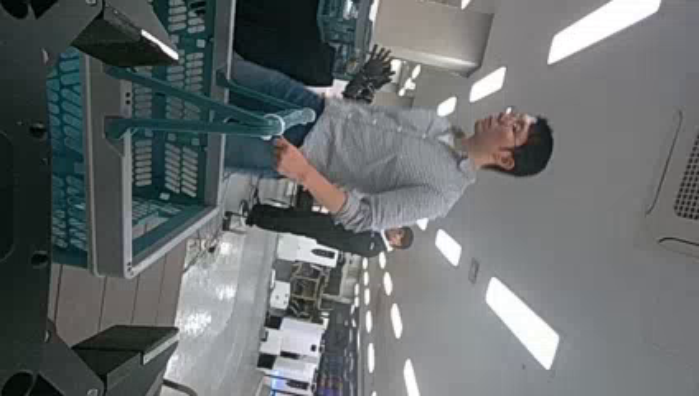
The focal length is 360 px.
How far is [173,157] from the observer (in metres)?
0.46

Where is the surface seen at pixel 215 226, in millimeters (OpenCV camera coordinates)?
(-1143, 207, 2991)

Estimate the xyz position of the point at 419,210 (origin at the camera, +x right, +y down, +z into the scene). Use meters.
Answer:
(0.236, 0.029, 1.247)

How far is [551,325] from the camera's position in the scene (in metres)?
2.58

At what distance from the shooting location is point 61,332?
458 millimetres

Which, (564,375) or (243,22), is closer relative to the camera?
(243,22)

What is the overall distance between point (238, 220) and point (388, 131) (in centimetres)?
242.6

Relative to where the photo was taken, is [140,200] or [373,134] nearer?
[140,200]

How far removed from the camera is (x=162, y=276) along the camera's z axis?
2.208ft

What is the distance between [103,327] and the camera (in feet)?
1.74

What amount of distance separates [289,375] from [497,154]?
20.279ft

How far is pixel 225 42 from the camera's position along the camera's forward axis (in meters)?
0.42

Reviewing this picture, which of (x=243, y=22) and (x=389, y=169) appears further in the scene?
(x=243, y=22)

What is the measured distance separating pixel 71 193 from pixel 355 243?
2.93 metres

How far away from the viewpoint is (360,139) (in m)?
1.30

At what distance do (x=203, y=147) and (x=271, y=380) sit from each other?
681.2cm

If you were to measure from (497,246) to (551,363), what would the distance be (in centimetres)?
135.1

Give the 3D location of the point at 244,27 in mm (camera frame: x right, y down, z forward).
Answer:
(-523, -857, 1741)

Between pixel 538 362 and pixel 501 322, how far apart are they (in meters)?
0.61

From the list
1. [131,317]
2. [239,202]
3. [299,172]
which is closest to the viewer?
[131,317]

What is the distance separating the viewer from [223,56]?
423 mm

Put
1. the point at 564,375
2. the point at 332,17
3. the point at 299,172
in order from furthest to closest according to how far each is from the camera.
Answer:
the point at 564,375
the point at 332,17
the point at 299,172

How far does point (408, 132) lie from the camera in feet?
4.32
